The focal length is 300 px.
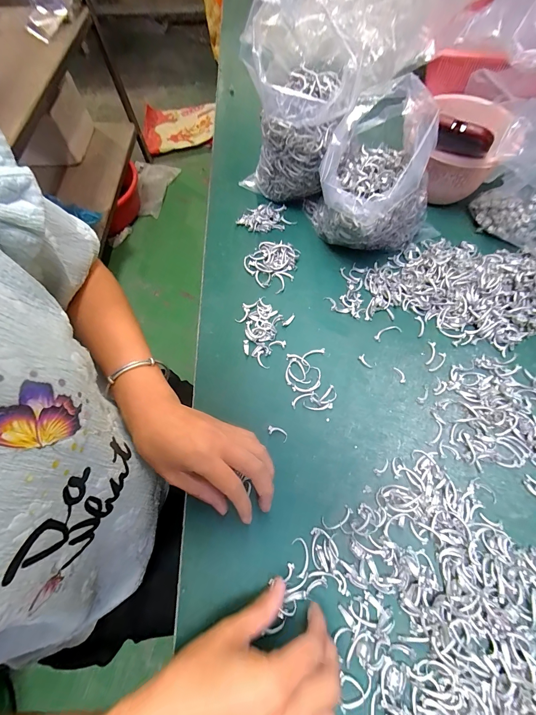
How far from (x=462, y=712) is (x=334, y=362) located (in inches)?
11.59

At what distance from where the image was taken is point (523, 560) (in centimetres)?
26.5

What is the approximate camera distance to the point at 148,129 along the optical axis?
1723mm

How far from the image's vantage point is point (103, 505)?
0.744 feet

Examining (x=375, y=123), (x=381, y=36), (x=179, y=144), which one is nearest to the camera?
(x=375, y=123)

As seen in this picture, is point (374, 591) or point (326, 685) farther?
point (374, 591)

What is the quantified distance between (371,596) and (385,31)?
716 mm

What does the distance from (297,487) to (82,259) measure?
0.31 meters

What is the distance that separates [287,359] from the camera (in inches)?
14.02

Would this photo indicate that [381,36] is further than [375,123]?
Yes

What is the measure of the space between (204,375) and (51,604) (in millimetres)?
216

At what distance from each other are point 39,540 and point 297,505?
20.1cm

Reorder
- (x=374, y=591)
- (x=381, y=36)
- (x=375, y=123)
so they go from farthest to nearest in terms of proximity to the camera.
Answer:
(x=381, y=36) > (x=375, y=123) > (x=374, y=591)

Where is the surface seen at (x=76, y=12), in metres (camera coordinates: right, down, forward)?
(-0.669, -1.208, 1.061)

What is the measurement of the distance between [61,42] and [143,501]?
1.51 m

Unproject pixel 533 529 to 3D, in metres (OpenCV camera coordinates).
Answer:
(0.245, 0.159, 0.280)

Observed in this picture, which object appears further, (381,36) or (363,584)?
(381,36)

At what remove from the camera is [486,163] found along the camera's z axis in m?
0.37

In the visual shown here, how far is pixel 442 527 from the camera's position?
10.87 inches

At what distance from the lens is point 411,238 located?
0.41 meters

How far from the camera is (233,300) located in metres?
0.39

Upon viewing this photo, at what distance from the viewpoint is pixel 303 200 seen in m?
0.45

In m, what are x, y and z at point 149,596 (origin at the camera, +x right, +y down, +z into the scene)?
(-0.134, 0.270, 0.342)
